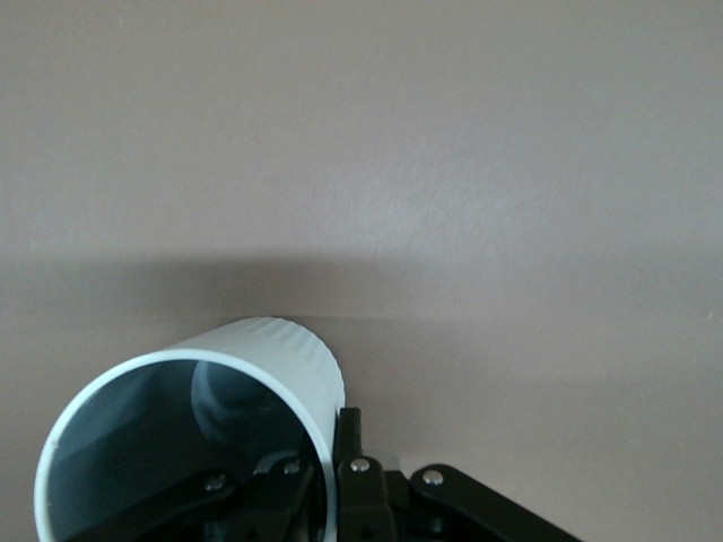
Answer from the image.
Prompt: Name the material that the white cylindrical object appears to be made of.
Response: Probably plastic

Prompt: Please tell me the depth of pixel (418,398) as seen from the camera. No need to be exact.
Response: About 21 centimetres

Prompt: depth of pixel (167,62)
No need to be exact.
Response: About 20 centimetres

Prompt: Please tell me the depth of pixel (66,52) as seen from the camera. No need to be exact.
Response: About 20 centimetres

Prompt: Say the depth of the cup located at (215,430). No need to be exact.
Response: About 20 centimetres

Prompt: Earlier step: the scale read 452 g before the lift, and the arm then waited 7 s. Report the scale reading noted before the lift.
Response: The scale read 452 g before the lift.

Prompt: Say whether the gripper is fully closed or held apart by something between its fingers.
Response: It isn't fully closed, as the wall of a white cylinder is between its fingers.

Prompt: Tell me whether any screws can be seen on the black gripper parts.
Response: Yes, several are visible.

